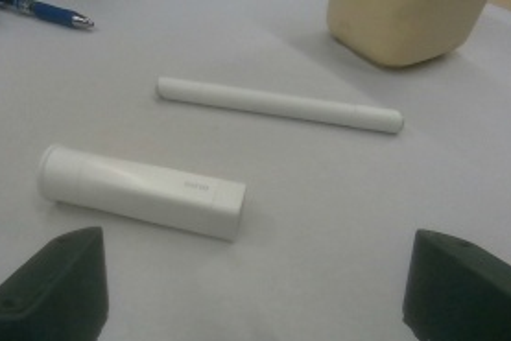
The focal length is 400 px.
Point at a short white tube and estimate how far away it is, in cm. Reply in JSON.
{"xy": [142, 190], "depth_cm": 17.0}
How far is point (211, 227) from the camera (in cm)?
17.3
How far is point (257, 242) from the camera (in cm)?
18.0
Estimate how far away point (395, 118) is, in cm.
22.9
